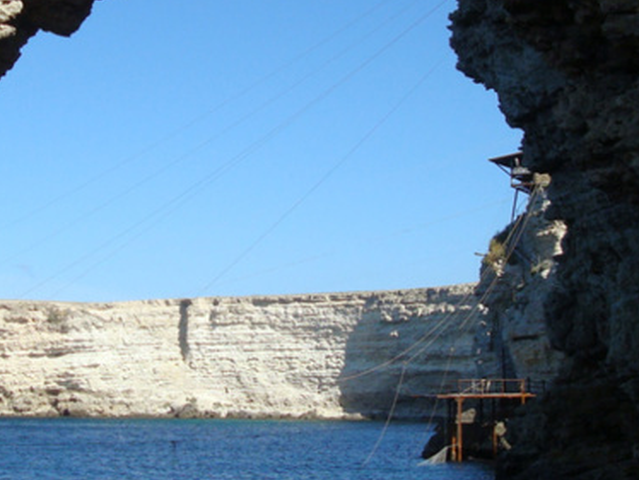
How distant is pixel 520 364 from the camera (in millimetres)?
42444

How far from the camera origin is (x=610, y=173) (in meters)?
16.1

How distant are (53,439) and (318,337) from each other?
22223mm

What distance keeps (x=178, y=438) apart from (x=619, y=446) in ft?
147

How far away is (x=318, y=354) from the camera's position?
261 ft

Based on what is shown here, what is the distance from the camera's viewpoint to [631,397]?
23.7m

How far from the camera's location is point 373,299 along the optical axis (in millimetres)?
76340

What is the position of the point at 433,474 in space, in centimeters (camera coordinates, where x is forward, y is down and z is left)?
(4437, 837, -401)

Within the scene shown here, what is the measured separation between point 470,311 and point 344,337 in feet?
32.8

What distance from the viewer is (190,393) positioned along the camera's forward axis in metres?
79.0

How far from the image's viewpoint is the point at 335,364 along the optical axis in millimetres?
79545

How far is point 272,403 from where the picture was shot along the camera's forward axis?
79933 millimetres

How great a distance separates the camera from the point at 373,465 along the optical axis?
48.3m

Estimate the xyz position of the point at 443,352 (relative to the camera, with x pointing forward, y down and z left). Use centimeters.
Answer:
(7592, 691, -754)

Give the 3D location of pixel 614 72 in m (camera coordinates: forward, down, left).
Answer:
(15.39, -2.10, -3.66)
